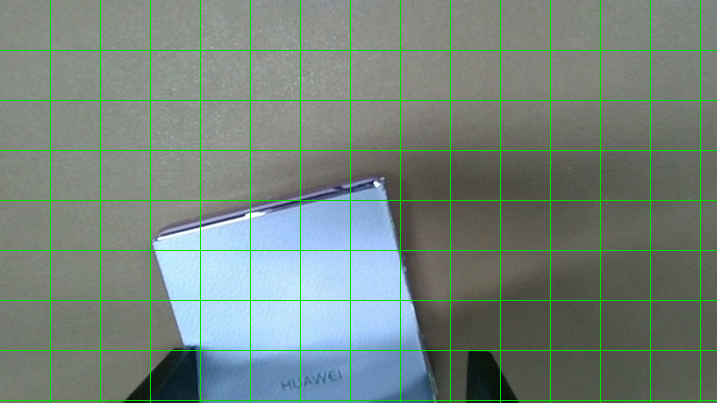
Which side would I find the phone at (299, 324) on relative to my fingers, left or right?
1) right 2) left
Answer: 2) left
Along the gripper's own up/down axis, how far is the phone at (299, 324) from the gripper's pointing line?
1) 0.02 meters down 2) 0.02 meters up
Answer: 2) 0.02 meters up
